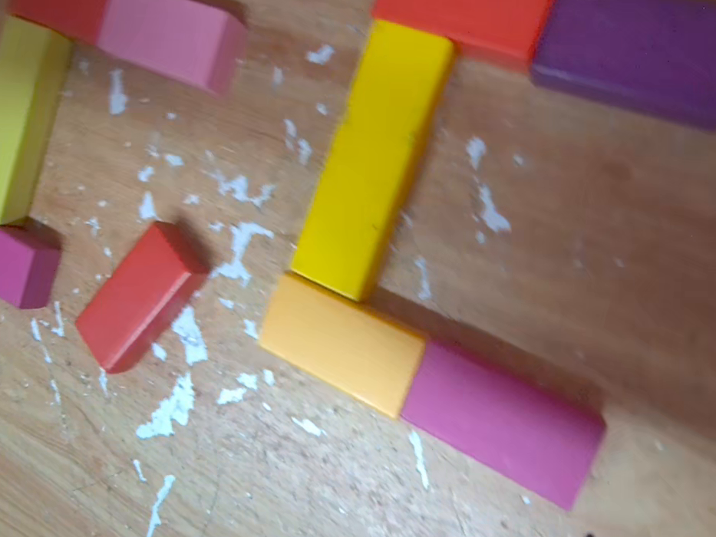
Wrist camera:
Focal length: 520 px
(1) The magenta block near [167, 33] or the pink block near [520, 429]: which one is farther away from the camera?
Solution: The magenta block
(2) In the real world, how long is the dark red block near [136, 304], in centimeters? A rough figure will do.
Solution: 6 cm
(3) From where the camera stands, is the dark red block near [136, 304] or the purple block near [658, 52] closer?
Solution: The purple block
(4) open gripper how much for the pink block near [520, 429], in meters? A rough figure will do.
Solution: 0.03 m
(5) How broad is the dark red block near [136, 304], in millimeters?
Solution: 32 mm
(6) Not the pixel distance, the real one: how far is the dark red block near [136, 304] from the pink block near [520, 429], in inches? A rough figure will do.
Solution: 6 in
